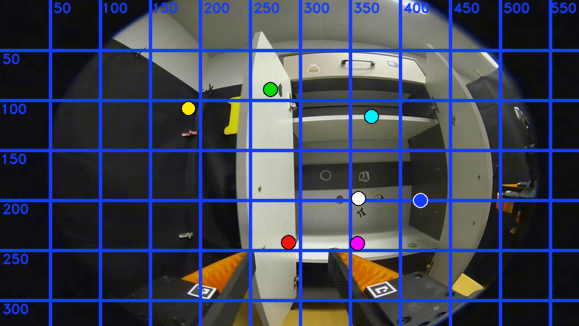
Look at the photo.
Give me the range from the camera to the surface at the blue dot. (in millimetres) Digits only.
498
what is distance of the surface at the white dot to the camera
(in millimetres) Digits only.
649
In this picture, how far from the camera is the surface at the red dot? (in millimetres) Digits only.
334
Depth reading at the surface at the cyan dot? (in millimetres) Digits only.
435
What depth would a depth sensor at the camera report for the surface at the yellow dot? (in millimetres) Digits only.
976
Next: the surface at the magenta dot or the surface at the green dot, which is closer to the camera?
surface at the green dot
